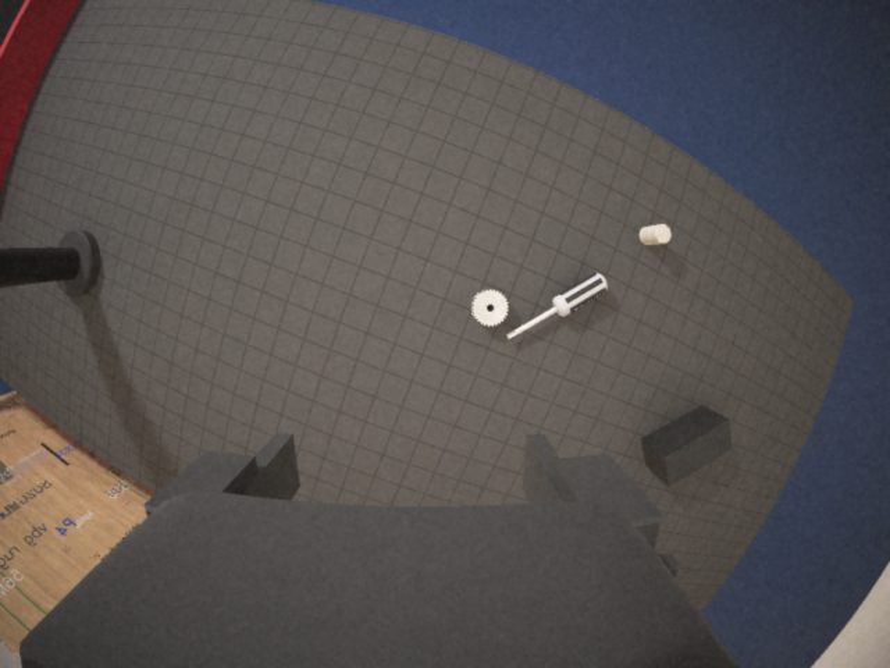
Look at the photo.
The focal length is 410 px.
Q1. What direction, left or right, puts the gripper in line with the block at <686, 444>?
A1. Right

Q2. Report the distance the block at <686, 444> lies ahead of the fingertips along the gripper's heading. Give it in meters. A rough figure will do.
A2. 0.25 m

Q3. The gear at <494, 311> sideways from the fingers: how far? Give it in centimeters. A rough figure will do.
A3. Right: 7 cm

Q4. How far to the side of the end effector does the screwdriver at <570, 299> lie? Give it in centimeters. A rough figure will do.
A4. Right: 15 cm

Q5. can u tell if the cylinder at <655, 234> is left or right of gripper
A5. Right

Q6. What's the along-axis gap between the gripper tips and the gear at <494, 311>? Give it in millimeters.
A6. 280 mm

